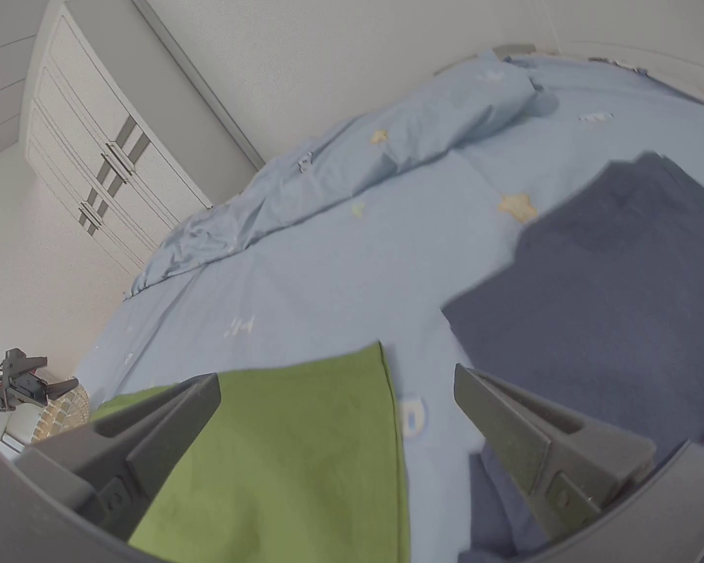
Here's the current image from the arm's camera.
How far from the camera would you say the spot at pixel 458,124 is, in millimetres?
Maybe 316 millimetres.
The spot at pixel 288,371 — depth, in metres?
Roughly 0.206 metres from the viewpoint.
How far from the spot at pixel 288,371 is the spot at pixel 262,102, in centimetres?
I get 150.7 centimetres.
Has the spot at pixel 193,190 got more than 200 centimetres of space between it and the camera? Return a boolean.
false
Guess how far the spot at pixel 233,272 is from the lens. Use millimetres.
441 millimetres or so.
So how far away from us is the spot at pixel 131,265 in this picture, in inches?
The camera is 66.1 inches from the spot at pixel 131,265.
